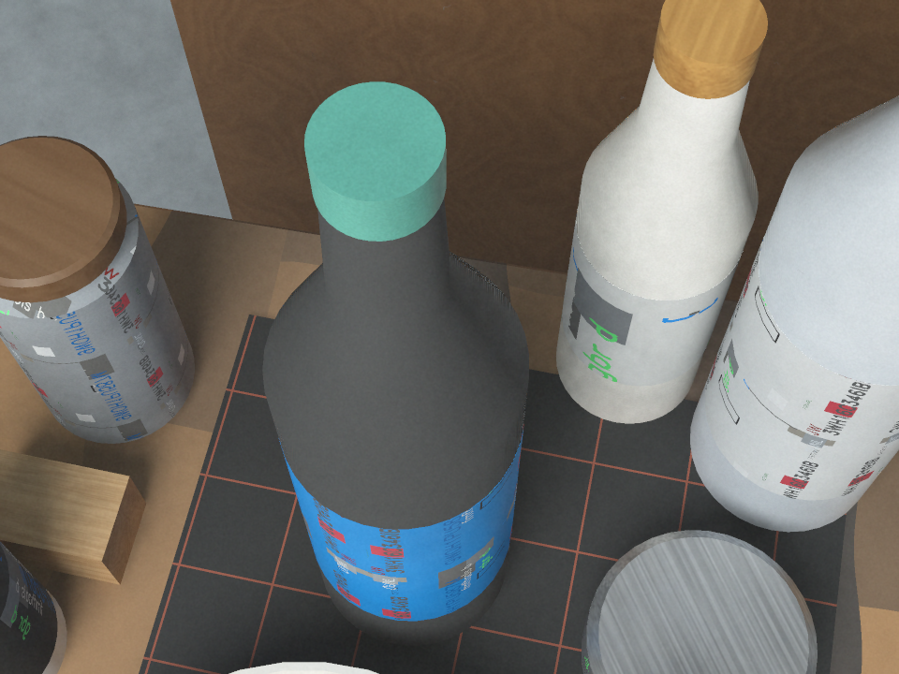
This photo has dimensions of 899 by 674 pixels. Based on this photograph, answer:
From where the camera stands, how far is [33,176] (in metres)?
0.48

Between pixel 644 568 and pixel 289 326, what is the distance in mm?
210

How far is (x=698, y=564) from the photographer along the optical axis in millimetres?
536

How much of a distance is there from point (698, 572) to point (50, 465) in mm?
253

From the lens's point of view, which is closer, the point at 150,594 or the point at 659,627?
the point at 659,627

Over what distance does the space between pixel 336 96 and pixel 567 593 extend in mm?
310

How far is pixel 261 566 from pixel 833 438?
0.23m

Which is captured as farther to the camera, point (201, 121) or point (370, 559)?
point (201, 121)

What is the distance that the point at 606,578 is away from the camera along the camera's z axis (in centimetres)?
53.7

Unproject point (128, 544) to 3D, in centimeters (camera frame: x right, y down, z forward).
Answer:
(-12.8, 8.3, 57.2)

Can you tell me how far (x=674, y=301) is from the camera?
495mm

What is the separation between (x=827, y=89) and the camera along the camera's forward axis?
992 mm

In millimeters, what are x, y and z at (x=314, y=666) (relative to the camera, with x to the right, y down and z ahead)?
(-48, 117, 505)

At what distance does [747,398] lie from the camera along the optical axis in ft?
1.64

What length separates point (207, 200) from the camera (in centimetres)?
157.8

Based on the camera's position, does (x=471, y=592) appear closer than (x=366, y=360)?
No

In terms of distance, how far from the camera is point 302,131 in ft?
3.83
